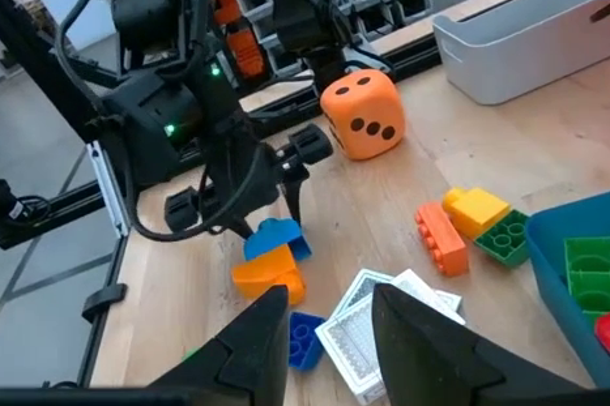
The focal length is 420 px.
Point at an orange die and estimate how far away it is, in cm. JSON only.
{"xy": [362, 109], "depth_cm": 47.8}
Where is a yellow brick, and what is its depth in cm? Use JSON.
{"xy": [476, 208], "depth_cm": 36.1}
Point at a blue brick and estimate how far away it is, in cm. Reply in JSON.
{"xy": [305, 343], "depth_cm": 34.7}
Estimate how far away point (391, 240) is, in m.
0.415
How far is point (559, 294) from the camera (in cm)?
26.1
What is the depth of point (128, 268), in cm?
55.7
